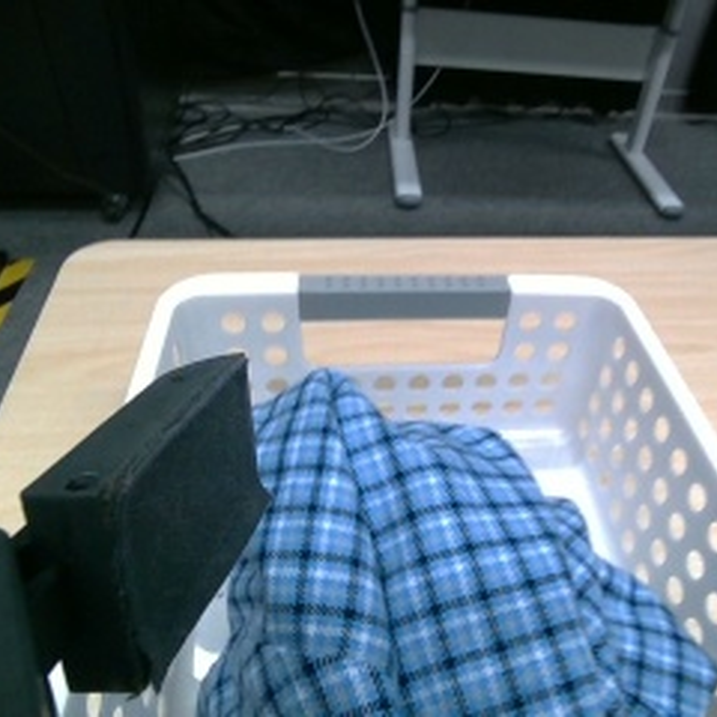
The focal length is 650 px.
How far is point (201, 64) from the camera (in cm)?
199.1
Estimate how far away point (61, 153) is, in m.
1.399
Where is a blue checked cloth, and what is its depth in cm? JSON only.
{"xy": [428, 601], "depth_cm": 14.0}
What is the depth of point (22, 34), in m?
1.232
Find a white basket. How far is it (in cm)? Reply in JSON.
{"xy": [581, 395], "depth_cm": 27.9}
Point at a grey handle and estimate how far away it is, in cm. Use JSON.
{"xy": [339, 297], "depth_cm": 23.8}
